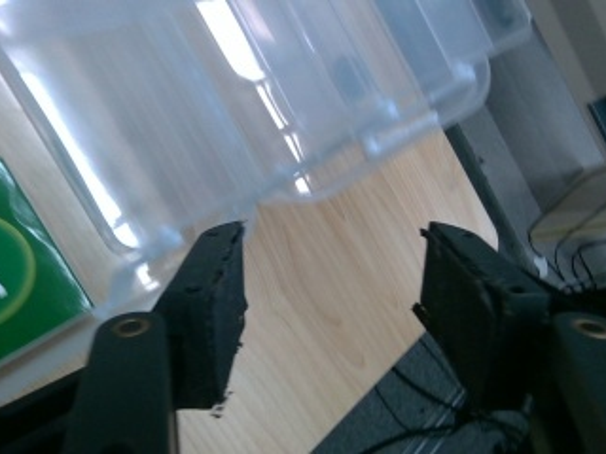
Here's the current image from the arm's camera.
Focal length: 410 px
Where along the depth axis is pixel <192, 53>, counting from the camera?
333 millimetres.
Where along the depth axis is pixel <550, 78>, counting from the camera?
1859 millimetres.
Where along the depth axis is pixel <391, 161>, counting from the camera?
417 millimetres.
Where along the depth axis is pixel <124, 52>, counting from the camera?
307 millimetres.
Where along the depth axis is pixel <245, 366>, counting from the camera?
308 millimetres.
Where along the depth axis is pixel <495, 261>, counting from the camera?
81 millimetres.
